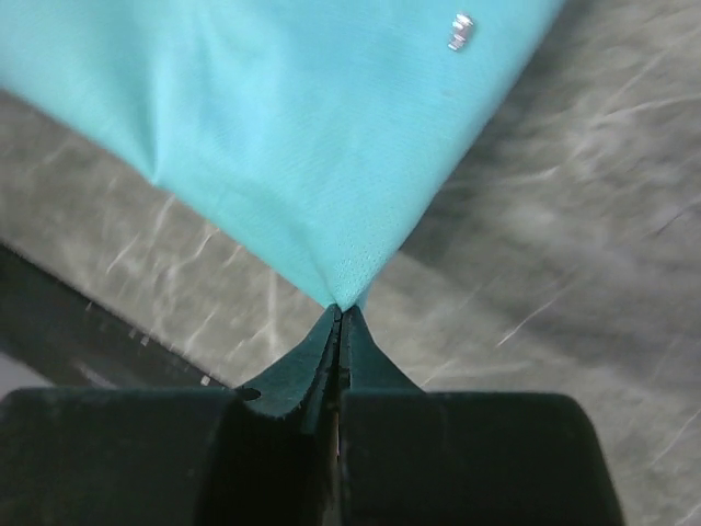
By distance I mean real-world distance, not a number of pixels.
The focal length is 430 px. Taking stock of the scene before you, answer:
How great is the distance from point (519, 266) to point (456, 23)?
8.7 centimetres

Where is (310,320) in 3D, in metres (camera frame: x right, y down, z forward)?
(-0.025, 0.030, 0.219)

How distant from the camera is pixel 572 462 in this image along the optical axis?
0.099 ft

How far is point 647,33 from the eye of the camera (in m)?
0.120

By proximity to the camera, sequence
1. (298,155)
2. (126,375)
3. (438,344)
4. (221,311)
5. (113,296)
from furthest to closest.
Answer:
(126,375)
(113,296)
(221,311)
(438,344)
(298,155)

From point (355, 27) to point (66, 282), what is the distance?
0.281 metres

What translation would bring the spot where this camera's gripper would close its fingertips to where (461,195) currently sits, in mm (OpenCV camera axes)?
(44, -43, 12)

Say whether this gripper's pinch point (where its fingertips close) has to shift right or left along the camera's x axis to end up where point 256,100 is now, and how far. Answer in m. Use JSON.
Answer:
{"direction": "left", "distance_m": 0.032}

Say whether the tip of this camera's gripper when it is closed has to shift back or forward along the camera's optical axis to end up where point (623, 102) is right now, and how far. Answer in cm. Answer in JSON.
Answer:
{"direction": "back", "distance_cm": 2.0}

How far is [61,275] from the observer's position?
303 millimetres

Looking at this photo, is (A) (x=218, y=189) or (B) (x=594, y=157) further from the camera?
(A) (x=218, y=189)

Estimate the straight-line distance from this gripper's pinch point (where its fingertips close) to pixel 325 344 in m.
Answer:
0.046

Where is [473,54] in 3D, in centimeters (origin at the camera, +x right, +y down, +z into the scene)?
(3.4, -6.2, 12.8)

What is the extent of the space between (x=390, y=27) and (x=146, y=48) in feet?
0.331

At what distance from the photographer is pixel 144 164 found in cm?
18.1

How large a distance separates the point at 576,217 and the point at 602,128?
3.0cm

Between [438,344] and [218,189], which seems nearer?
[218,189]

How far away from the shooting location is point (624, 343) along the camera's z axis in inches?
6.21

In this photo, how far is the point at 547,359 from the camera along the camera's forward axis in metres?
0.173

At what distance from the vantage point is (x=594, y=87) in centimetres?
13.0

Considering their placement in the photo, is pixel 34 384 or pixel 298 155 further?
pixel 34 384

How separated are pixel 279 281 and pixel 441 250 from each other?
0.087m

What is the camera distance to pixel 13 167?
0.275 meters

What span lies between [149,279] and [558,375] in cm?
23.0

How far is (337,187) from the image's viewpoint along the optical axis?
150 mm

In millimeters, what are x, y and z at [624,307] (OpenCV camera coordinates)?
(95, 17, 153)

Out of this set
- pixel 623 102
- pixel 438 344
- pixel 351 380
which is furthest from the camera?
pixel 438 344
